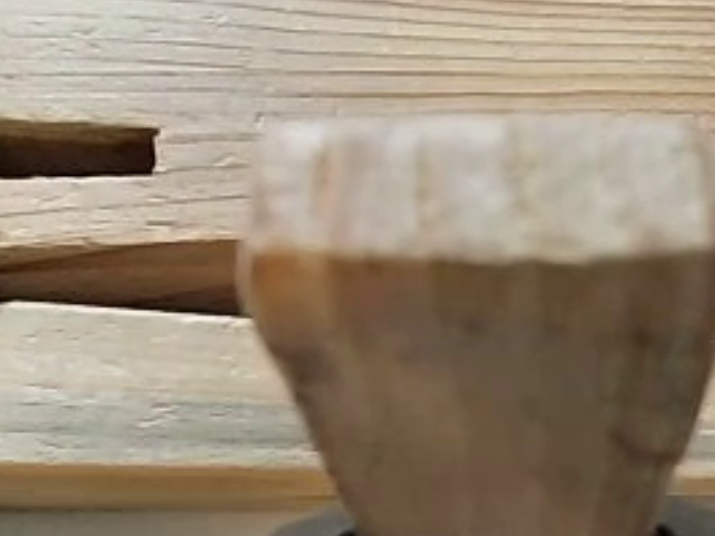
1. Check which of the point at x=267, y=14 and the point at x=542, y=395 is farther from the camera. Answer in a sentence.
Looking at the point at x=267, y=14 and the point at x=542, y=395, the one further back is the point at x=267, y=14.
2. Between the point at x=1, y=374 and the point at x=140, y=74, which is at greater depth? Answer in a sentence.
Between the point at x=1, y=374 and the point at x=140, y=74, the object deeper in the scene is the point at x=140, y=74.
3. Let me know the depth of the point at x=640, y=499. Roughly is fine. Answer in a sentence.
Along the camera's viewing axis, the point at x=640, y=499 is 6 cm out.
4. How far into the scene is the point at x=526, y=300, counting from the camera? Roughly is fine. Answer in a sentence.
Seen from the camera, the point at x=526, y=300 lies at a depth of 5 cm.
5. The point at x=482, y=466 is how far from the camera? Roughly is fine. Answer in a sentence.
The distance from the camera to the point at x=482, y=466 is 6 cm.
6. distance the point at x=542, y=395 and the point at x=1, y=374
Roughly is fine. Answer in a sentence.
The 3D distance between the point at x=542, y=395 and the point at x=1, y=374 comes to 12 cm.
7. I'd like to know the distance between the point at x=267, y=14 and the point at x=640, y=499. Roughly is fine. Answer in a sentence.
The distance from the point at x=267, y=14 to the point at x=640, y=499 is 17 cm.
